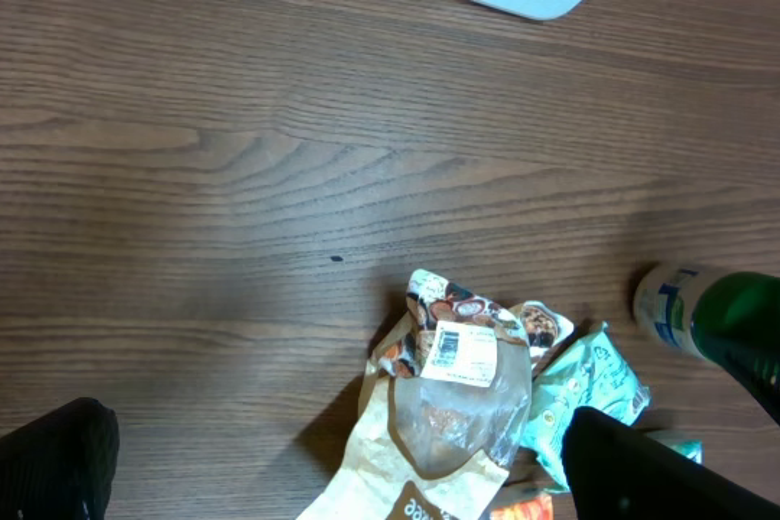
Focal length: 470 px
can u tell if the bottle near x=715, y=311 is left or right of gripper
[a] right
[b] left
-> [a] right
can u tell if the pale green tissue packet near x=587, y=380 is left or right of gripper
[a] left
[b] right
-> [b] right
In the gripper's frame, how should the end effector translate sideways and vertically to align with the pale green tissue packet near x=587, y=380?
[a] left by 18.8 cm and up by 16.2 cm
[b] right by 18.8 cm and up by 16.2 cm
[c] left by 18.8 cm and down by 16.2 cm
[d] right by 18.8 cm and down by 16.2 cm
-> [d] right by 18.8 cm and down by 16.2 cm
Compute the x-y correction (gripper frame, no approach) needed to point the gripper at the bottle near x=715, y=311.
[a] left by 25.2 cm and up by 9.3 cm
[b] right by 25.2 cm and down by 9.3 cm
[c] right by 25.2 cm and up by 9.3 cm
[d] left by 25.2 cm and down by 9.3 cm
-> [b] right by 25.2 cm and down by 9.3 cm
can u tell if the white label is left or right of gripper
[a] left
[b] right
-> [b] right
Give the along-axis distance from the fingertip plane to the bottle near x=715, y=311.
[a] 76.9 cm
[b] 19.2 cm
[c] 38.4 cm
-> [b] 19.2 cm
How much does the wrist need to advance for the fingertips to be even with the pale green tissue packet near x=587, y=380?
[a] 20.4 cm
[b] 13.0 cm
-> [a] 20.4 cm
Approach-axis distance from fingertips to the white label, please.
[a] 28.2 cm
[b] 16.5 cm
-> [b] 16.5 cm
